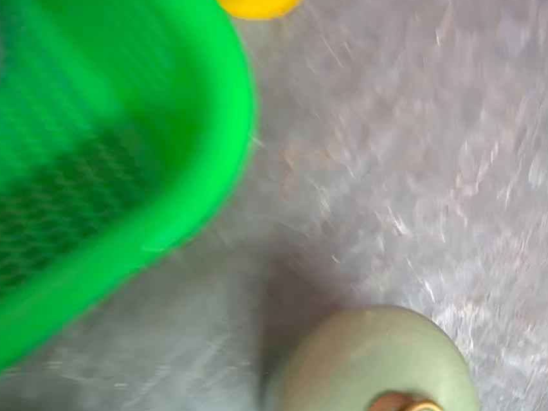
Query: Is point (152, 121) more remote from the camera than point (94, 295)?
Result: Yes.
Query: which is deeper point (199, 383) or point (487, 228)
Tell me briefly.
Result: I think point (487, 228).
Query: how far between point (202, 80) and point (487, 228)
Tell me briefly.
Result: My estimate is 205 mm.
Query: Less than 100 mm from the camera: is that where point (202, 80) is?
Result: No.
